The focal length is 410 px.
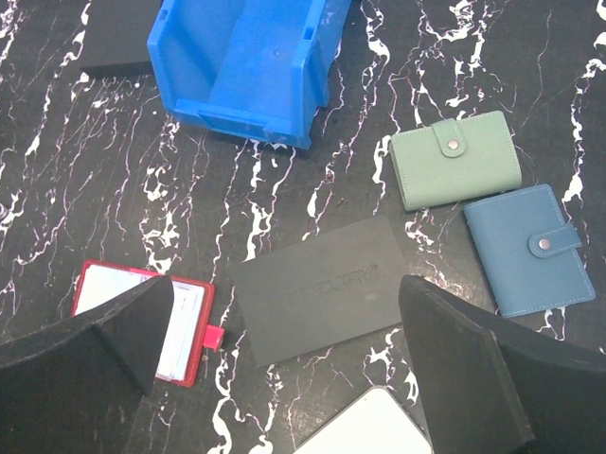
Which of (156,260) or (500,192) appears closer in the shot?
(500,192)

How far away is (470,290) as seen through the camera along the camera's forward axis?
37.8 cm

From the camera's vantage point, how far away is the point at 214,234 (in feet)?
1.43

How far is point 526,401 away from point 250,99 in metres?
0.44

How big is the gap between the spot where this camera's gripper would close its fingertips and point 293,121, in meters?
0.25

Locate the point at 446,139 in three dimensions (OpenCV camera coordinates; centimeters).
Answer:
(13.4, -8.2, 38.9)

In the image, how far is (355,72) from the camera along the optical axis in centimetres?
44.9

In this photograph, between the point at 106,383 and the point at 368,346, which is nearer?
the point at 106,383

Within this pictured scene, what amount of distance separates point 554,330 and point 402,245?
14.7 centimetres

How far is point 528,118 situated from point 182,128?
14.41 inches

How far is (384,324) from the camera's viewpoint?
0.36 metres

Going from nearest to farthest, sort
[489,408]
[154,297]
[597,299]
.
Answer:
1. [489,408]
2. [154,297]
3. [597,299]

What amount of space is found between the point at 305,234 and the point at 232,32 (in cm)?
26.0

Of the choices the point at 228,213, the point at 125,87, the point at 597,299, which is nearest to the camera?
the point at 597,299

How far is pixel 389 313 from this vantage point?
0.36m

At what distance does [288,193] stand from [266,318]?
0.432ft

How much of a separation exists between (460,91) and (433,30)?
78 mm

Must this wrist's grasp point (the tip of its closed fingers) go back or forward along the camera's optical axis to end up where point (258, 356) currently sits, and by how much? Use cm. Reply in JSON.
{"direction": "forward", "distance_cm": 22.4}

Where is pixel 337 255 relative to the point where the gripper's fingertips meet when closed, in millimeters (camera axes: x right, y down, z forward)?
(38, 6, 233)

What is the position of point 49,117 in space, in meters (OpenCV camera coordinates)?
(-0.325, -0.140, 0.513)

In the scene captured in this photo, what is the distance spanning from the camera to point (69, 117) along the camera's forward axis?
507mm

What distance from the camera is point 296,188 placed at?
431 millimetres

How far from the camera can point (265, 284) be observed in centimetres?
38.8

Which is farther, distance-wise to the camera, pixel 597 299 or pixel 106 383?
pixel 597 299

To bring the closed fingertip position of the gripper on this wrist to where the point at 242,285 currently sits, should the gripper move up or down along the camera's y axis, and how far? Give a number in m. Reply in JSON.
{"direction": "down", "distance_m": 0.035}

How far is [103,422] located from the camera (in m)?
0.09

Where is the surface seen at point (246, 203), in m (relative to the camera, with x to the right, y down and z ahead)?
(-0.060, -0.025, 0.437)
